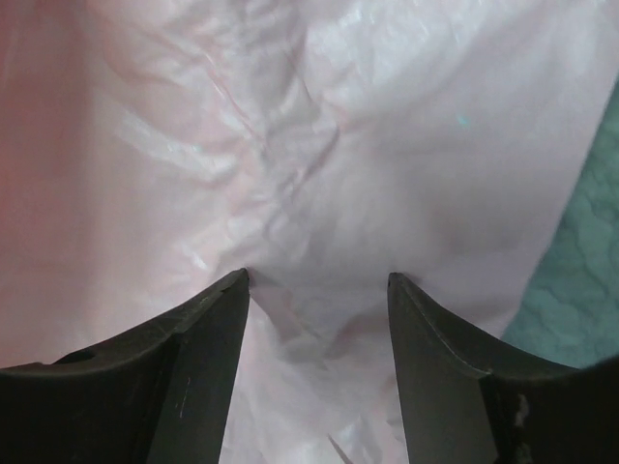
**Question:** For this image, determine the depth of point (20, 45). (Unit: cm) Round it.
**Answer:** About 14 cm.

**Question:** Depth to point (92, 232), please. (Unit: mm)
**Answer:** The camera is 163 mm from point (92, 232).

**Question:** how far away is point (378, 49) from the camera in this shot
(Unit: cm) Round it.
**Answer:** Depth: 12 cm.

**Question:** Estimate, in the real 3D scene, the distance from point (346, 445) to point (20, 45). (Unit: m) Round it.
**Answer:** It comes to 0.20 m.

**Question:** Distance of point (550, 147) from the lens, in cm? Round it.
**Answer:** Roughly 12 cm.

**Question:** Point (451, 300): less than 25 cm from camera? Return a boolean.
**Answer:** True

